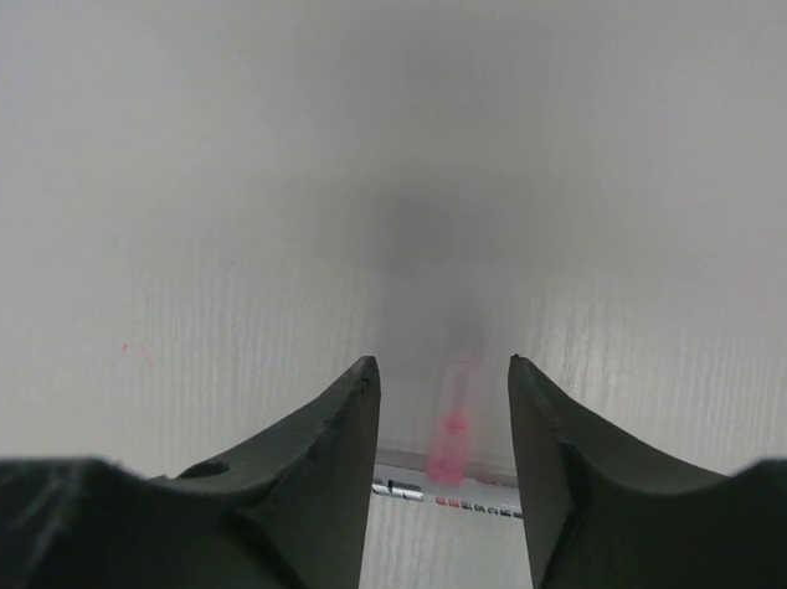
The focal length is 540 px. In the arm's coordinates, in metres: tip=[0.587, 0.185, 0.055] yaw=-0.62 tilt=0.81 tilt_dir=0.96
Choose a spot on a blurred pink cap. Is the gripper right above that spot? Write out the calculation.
Blurred pink cap: at (451, 427)
Where the gripper would land: (448, 349)
Gap right in the picture ≈ 0.001 m
Gap up in the picture ≈ -0.027 m
Picture right, in the arm's axes = (cos(yaw), sin(yaw)) = (cos(-0.62), sin(-0.62)) = (0.814, -0.581)
Picture up, in the arm's axes = (-sin(yaw), cos(yaw)) = (0.581, 0.814)
Move = gap right × picture right + gap up × picture up = 0.001 × (0.814, -0.581) + (-0.027) × (0.581, 0.814) = (-0.015, -0.023) m
Goal = tip + move = (0.587, 0.185) + (-0.015, -0.023) = (0.572, 0.162) m
Length of the move = √((-0.015)² + (-0.023)²) = 0.027 m
Lined up (within 0.02 m)? 0.027 ≥ 0.02, so no
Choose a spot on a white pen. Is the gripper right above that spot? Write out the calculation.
White pen: at (445, 495)
Where the gripper would land: (448, 349)
Gap right in the picture ≈ -0.002 m
Gap up in the picture ≈ -0.051 m
Picture right, in the arm's axes = (cos(yaw), sin(yaw)) = (cos(-0.62), sin(-0.62)) = (0.814, -0.581)
Picture up, in the arm's axes = (-sin(yaw), cos(yaw)) = (0.581, 0.814)
Move = gap right × picture right + gap up × picture up = -0.002 × (0.814, -0.581) + (-0.051) × (0.581, 0.814) = (-0.031, -0.040) m
Goal = tip + move = (0.587, 0.185) + (-0.031, -0.040) = (0.556, 0.145) m
Length of the move = √((-0.031)² + (-0.040)²) = 0.051 m
Lined up (within 0.02 m)? 0.051 ≥ 0.02, so no
